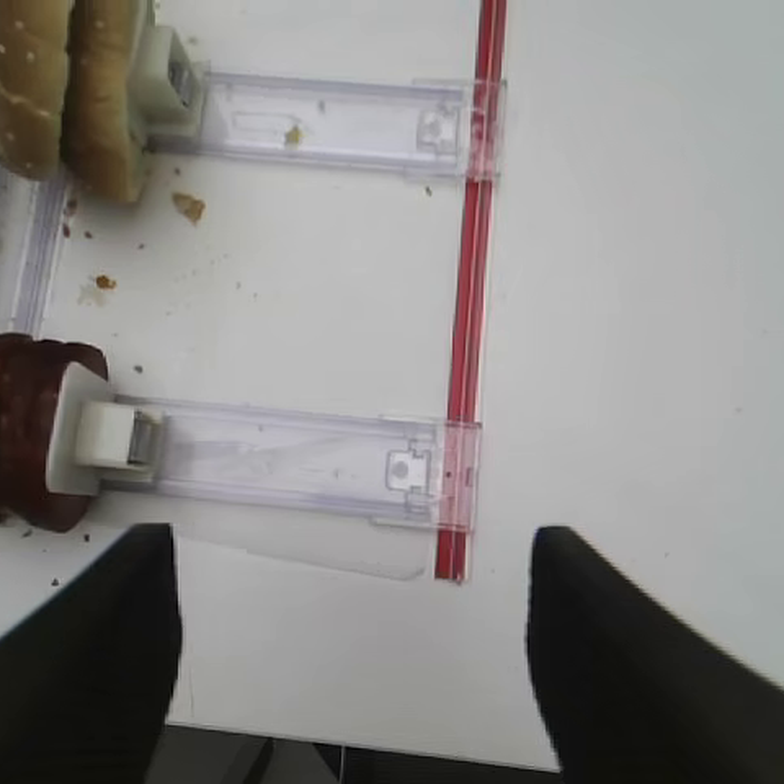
<question>Can you see the sesame bun? Yes or no?</question>
<answer>Yes.</answer>
